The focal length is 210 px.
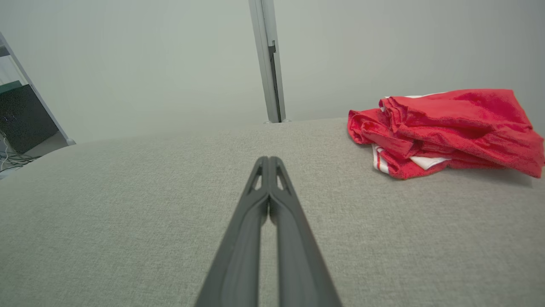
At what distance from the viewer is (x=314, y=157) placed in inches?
12.21

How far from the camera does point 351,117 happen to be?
39.5cm

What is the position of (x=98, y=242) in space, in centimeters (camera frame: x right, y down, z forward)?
(-19.7, 10.5, 23.0)

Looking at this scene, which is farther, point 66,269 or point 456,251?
point 66,269

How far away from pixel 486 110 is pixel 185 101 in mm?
797

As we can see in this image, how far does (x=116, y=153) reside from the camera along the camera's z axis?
1.408 ft

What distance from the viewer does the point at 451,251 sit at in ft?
0.566

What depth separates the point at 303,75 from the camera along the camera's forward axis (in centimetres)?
66.6

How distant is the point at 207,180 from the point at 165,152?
0.488 ft

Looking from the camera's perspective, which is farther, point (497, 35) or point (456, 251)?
point (497, 35)

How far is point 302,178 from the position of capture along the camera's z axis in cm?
27.3

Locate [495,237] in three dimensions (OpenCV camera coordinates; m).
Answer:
(0.202, 0.078, 0.176)

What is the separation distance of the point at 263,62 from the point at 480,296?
2.204 ft

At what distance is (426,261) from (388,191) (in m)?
0.082

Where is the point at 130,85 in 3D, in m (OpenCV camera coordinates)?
(-0.521, -0.243, 0.762)

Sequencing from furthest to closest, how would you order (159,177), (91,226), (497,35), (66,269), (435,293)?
(497,35) → (159,177) → (91,226) → (66,269) → (435,293)

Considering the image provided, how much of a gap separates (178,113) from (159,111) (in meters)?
0.078

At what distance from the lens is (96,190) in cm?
31.5

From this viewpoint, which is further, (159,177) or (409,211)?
(159,177)

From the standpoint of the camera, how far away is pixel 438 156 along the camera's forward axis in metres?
0.249

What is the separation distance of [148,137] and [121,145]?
58 millimetres

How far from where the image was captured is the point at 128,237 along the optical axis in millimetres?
231

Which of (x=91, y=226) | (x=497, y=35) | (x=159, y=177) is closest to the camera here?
(x=91, y=226)
